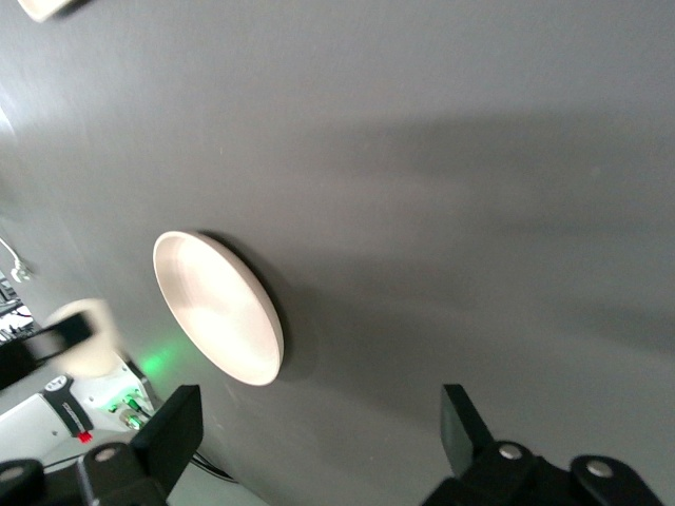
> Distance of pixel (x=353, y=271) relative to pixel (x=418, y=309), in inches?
2.3
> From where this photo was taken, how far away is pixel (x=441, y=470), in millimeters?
386
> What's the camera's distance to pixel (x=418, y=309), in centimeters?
30.4
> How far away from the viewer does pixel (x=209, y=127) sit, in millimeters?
342
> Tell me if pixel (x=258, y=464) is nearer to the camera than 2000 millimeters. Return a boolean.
True
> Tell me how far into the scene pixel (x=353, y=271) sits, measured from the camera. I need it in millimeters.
324
